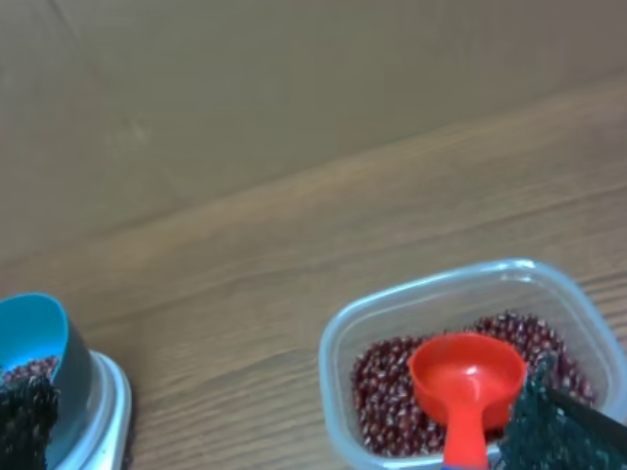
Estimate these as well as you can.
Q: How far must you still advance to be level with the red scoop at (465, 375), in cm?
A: Approximately 16.2 centimeters
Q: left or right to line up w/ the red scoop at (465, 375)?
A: Right
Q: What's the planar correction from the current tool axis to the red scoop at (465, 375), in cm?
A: 11.2 centimeters right / 13.6 centimeters down
